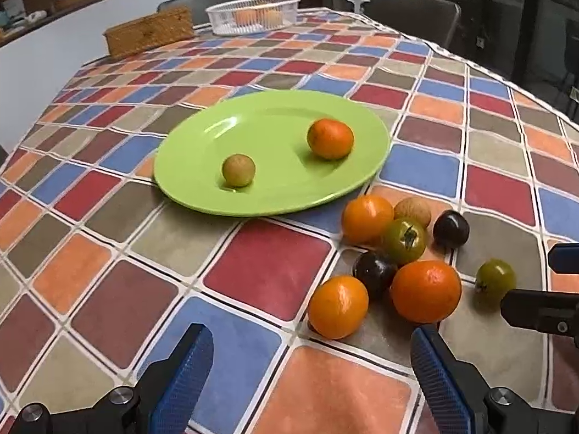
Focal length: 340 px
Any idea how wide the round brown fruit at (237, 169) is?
0.027 metres

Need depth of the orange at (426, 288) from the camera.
0.166 metres

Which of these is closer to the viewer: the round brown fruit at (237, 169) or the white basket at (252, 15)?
the round brown fruit

